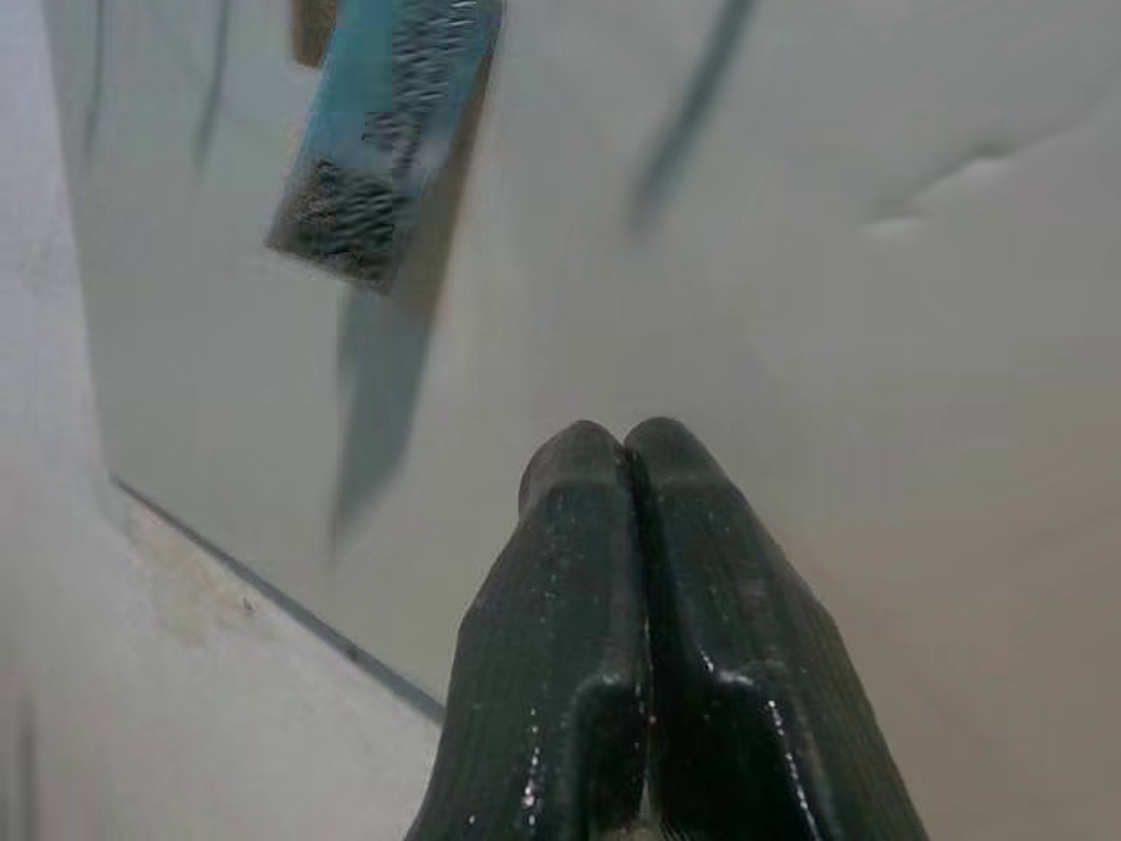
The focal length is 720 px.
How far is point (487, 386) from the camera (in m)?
0.121
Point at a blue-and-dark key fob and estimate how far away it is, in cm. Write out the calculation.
Position in the image: (380, 134)
Edge pixels: (312, 108), (450, 148)
Apparent size = sqrt((450 - 312)^2 + (148 - 108)^2) = 144 px
Actual size: about 2.1 cm
Distance = focal length * actual size / apparent size = 720 * 2.1 / 144 = 10.5 cm
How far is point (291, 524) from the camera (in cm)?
17.4
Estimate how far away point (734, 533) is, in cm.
7.5
